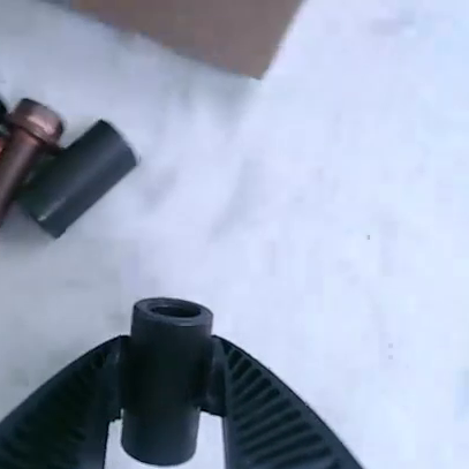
depth from camera for the short black cylindrical sleeve at column 167, row 381
a) 17 cm b) 12 cm
b
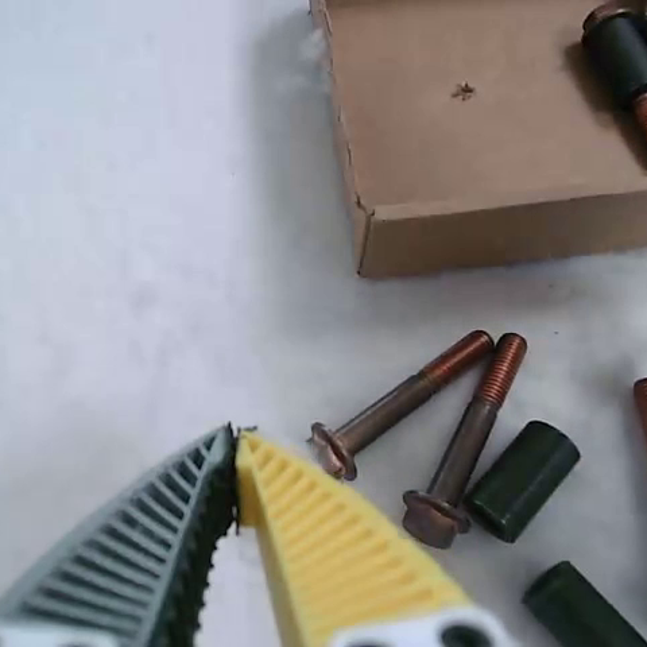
depth from camera for the loose sleeve at column 525, row 480
a) 18 cm b) 11 cm c) 4 cm d) 7 cm
a
